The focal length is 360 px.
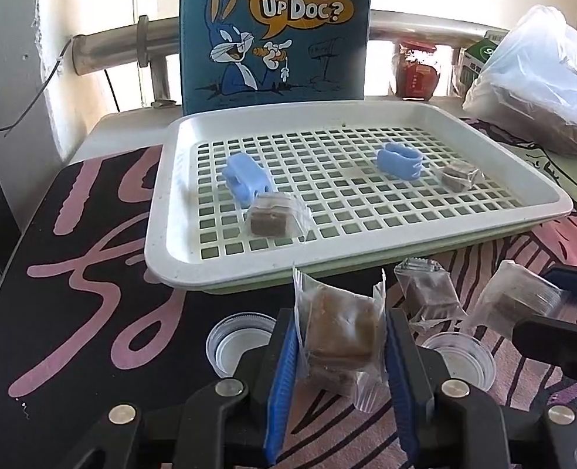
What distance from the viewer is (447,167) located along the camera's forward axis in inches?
11.10

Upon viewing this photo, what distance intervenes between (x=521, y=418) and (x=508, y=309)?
68mm

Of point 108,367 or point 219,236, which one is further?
point 219,236

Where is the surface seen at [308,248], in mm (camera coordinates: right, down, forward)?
(10, 7, 187)

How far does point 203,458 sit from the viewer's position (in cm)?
6.0

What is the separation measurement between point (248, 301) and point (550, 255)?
0.230m

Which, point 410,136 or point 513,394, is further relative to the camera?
point 410,136

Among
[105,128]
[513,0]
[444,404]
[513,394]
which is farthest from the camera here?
[513,0]

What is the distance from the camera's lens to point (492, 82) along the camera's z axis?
0.435 meters

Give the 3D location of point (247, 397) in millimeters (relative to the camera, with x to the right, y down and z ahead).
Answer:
(-11, 39, 81)

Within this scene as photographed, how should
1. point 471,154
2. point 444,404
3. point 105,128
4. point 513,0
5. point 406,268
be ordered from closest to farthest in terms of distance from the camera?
point 444,404 → point 406,268 → point 471,154 → point 105,128 → point 513,0

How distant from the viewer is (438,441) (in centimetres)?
6.3

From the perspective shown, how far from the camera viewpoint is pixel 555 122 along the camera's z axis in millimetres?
374

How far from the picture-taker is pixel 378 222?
248 millimetres

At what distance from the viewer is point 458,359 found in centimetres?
16.6

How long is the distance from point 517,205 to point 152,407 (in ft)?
1.015

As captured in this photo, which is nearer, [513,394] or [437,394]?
[437,394]

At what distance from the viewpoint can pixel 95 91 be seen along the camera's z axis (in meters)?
0.538

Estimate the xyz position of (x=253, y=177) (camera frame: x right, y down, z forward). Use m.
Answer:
(-0.026, -0.041, 0.258)

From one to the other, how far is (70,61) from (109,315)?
0.435 metres

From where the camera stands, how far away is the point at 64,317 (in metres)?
0.191

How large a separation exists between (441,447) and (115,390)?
0.157 metres

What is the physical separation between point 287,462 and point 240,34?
1.512 feet
